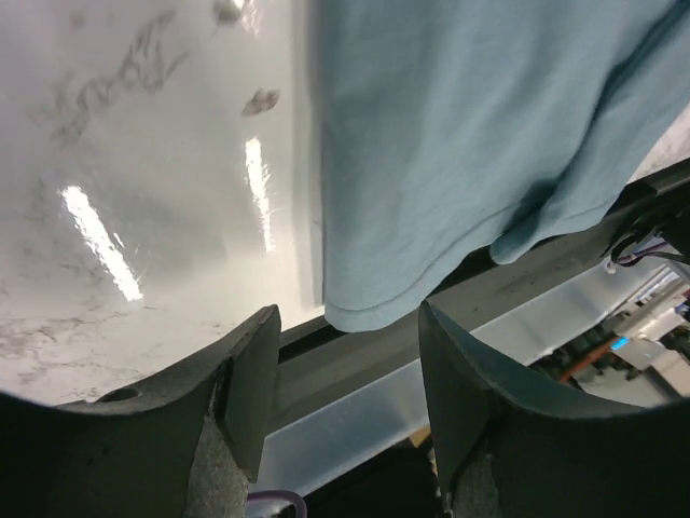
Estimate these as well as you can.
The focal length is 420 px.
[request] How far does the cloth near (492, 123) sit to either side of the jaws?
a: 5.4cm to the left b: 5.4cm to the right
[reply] b
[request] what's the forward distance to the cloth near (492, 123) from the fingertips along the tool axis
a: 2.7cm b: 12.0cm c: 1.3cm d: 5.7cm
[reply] d
